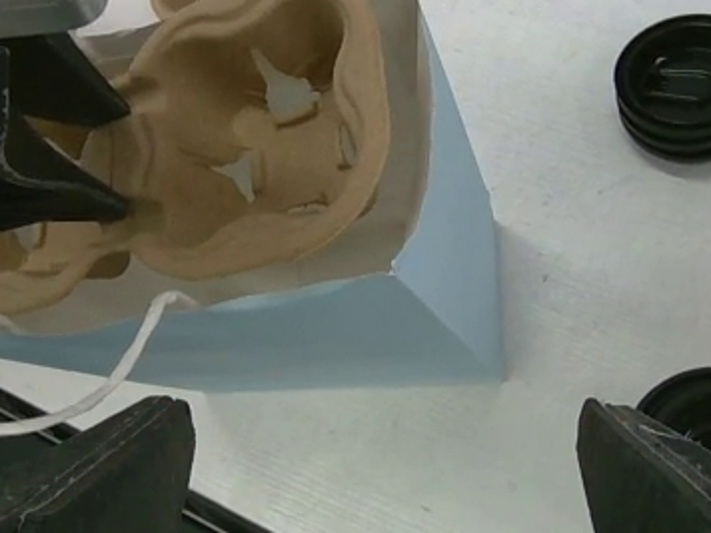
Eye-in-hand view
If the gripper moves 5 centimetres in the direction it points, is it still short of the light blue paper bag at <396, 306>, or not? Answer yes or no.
Yes

